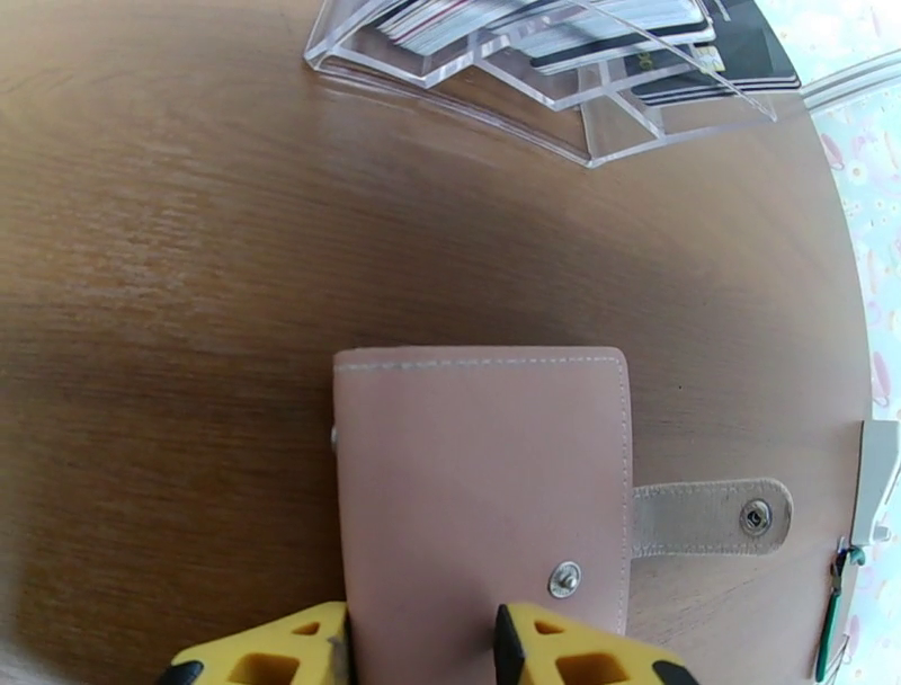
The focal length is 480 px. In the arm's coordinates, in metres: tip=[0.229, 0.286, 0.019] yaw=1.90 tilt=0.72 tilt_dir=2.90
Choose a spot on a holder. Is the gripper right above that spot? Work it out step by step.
Holder: pixel (484, 474)
Going straight down, the gripper lands at: (453, 609)
Offset right in the picture ≈ 0.002 m
Offset up in the picture ≈ 0.029 m
Picture right, in the arm's axes = (cos(yaw), sin(yaw)) = (cos(1.90), sin(1.90)) = (-0.323, 0.946)
Picture up, in the arm's axes = (-sin(yaw), cos(yaw)) = (-0.946, -0.323)
Move = offset right × picture right + offset up × picture up = 0.002 × (-0.323, 0.946) + 0.029 × (-0.946, -0.323) = (-0.028, -0.007) m
Target = tip + move = (0.229, 0.286) + (-0.028, -0.007) = (0.201, 0.279) m
Length of the move = √((-0.028)² + (-0.007)²) = 0.029 m
Lined up (within 0.02 m)? 0.029 ≥ 0.02, so no
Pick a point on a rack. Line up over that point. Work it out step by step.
Rack: pixel (529, 119)
Going straight down, the gripper lands at: (453, 609)
Offset right in the picture ≈ 0.035 m
Offset up in the picture ≈ 0.132 m
Picture right, in the arm's axes = (cos(yaw), sin(yaw)) = (cos(1.90), sin(1.90)) = (-0.323, 0.946)
Picture up, in the arm's axes = (-sin(yaw), cos(yaw)) = (-0.946, -0.323)
Move = offset right × picture right + offset up × picture up = 0.035 × (-0.323, 0.946) + 0.132 × (-0.946, -0.323) = (-0.136, -0.010) m
Target = tip + move = (0.229, 0.286) + (-0.136, -0.010) = (0.093, 0.276) m
Length of the move = √((-0.136)² + (-0.010)²) = 0.136 m
Lined up already (within 0.02 m)? 0.136 ≥ 0.02, so no
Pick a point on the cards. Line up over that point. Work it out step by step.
Cards: pixel (631, 34)
Going straight down, the gripper lands at: (453, 609)
Offset right in the picture ≈ 0.033 m
Offset up in the picture ≈ 0.129 m
Picture right, in the arm's axes = (cos(yaw), sin(yaw)) = (cos(1.90), sin(1.90)) = (-0.323, 0.946)
Picture up, in the arm's axes = (-sin(yaw), cos(yaw)) = (-0.946, -0.323)
Move = offset right × picture right + offset up × picture up = 0.033 × (-0.323, 0.946) + 0.129 × (-0.946, -0.323) = (-0.133, -0.010) m
Target = tip + move = (0.229, 0.286) + (-0.133, -0.010) = (0.096, 0.276) m
Length of the move = √((-0.133)² + (-0.010)²) = 0.133 m
Lined up already (within 0.02 m)? 0.133 ≥ 0.02, so no
